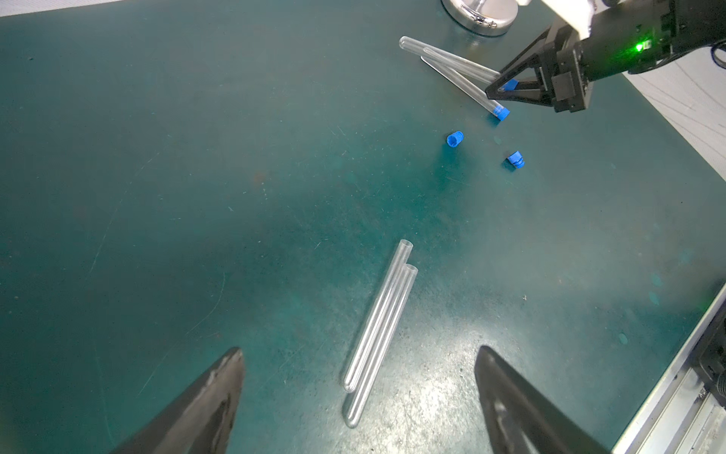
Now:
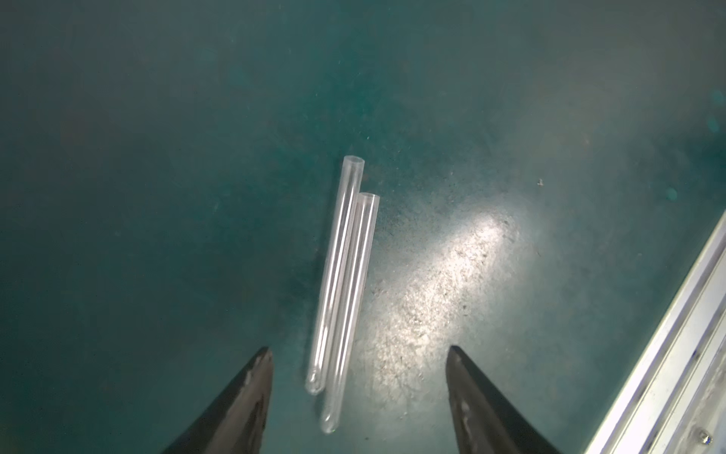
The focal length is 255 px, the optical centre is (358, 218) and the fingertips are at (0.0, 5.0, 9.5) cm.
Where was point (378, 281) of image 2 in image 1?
[404, 327]
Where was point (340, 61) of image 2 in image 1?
[409, 185]
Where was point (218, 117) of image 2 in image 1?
[333, 195]
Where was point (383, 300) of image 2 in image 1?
[405, 343]
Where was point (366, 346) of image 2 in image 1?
[387, 373]
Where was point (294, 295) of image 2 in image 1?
[348, 316]
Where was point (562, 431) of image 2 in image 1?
out of view
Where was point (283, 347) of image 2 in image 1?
[332, 351]
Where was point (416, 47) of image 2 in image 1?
[455, 191]
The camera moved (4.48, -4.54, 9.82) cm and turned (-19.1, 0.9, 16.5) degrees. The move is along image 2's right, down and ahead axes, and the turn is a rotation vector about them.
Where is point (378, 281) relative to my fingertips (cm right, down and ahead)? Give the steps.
Match in image 1: (404, 327)
Lens distortion: small, but non-square pixels can throw off triangulation
Depth ≈ 18.7 cm
Right of the camera ≈ 1.4 cm
Down from the camera ≈ 4.3 cm
Offset = (right, down, depth) - fingertips = (1.4, 4.3, 18.7) - (0.0, 5.0, 9.5) = (1.4, -0.7, 9.2) cm
Between the fingers? no
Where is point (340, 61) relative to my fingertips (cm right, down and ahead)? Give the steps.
Match in image 1: (409, 185)
Lens distortion: small
With the camera's turn undone = (409, 185) rotated by (19.1, -0.9, -16.5) degrees = (385, 78)
Shift in x = 385 - 340 = 45 px
Pixels from centre = 385 - 358 = 27 px
Depth = (focal length · move right - pixels from centre · move ahead) / shift = (255 · 4.48 - 27 · 9.82) / 45 = (1142.4 - 265.14) / 45 = 877.26 / 45 = 19.5 cm
Right of the camera ≈ -1.4 cm
Down from the camera ≈ -11.3 cm
Offset = (right, down, depth) - fingertips = (-1.4, -11.3, 19.5) - (0.0, 5.0, 9.5) = (-1.4, -16.3, 10.0) cm
Between the fingers? no
